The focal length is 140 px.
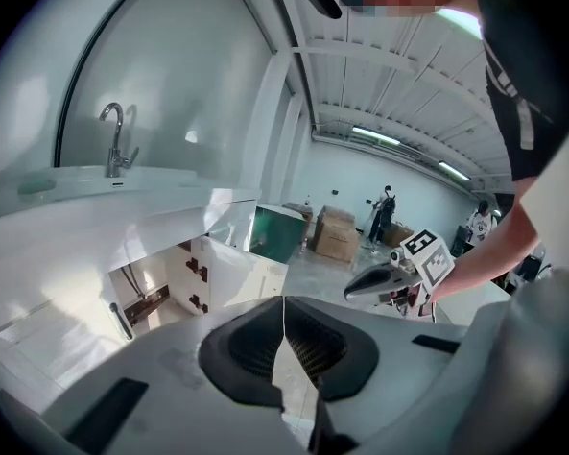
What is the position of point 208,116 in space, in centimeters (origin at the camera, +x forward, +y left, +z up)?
(74.9, 49.9, 73.7)

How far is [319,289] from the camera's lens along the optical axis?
128.8cm

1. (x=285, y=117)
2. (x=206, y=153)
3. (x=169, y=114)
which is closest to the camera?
(x=169, y=114)

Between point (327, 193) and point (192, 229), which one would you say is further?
point (327, 193)

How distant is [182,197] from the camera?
0.269 m

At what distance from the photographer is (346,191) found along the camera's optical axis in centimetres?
324.3

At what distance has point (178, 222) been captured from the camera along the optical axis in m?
0.291

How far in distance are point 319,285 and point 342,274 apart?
0.435m

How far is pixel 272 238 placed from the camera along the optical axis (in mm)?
1030

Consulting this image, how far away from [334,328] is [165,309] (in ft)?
2.550

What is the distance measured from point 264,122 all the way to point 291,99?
1082 mm

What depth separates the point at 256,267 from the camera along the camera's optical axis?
1.205 feet

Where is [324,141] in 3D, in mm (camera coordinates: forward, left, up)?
(3045, -954, 2016)

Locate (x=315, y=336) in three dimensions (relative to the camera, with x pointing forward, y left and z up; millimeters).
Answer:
(73, -18, -64)

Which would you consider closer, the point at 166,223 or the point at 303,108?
the point at 166,223

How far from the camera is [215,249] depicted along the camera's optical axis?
38.9 centimetres

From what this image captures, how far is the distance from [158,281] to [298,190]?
326.3 cm

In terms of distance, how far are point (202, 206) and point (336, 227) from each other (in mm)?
1813

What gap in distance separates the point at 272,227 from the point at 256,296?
2.036ft

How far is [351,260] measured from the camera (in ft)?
6.468

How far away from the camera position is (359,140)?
9.173 ft

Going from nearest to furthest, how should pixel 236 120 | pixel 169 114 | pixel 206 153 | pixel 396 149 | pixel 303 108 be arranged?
1. pixel 169 114
2. pixel 206 153
3. pixel 236 120
4. pixel 303 108
5. pixel 396 149
